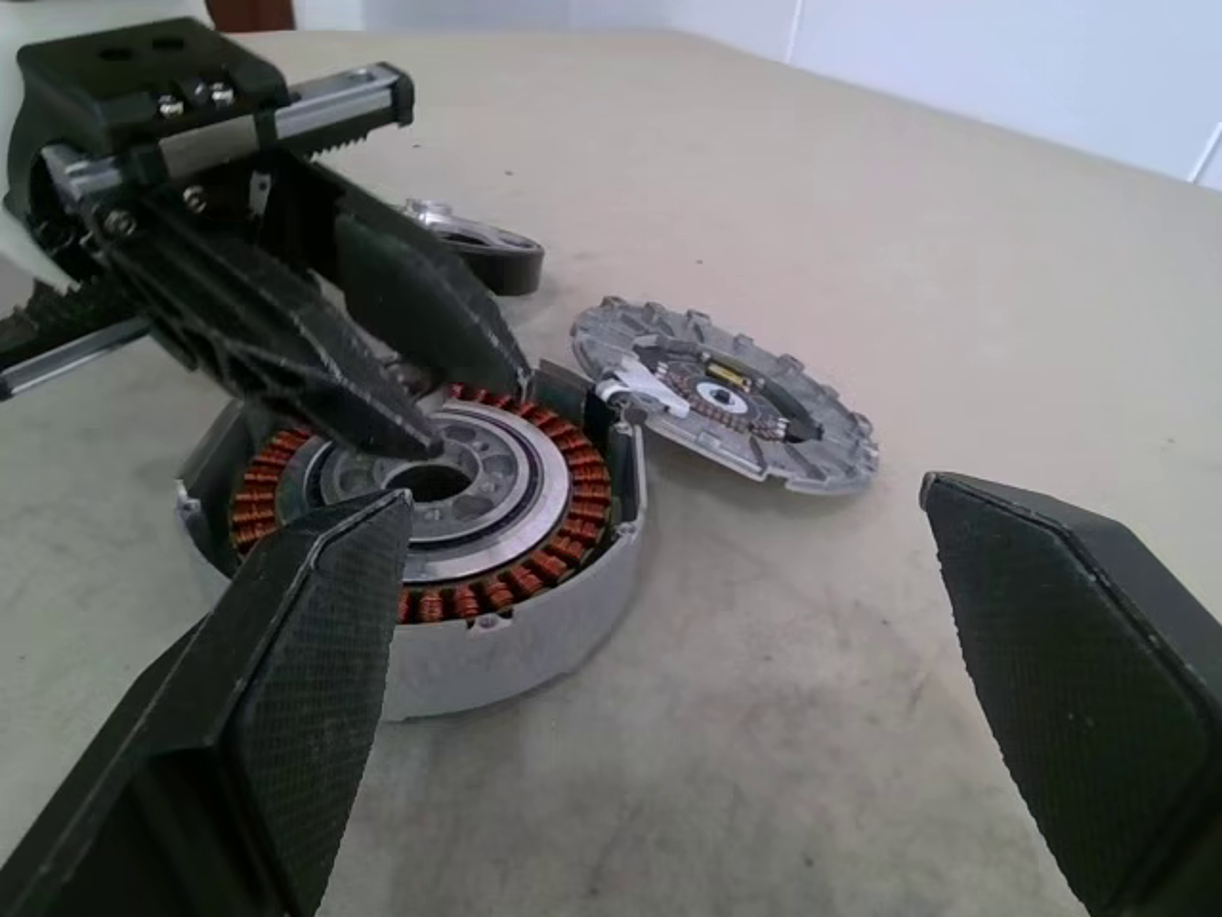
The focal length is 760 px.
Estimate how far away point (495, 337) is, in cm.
14.2
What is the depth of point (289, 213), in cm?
15.3
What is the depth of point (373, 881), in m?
0.097
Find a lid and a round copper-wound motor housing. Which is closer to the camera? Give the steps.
Lid: at (745, 405), depth ≈ 18.0 cm
Round copper-wound motor housing: at (520, 574), depth ≈ 11.8 cm
Depths: 11.8 < 18.0
Closer to the camera: round copper-wound motor housing
